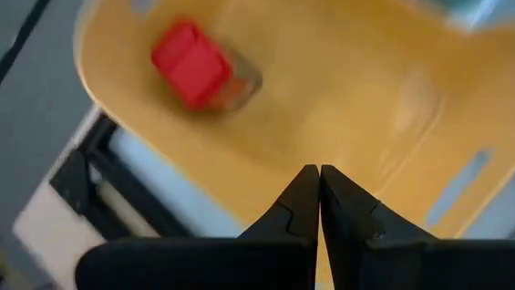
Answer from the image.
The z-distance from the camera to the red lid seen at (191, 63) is 9.0in.
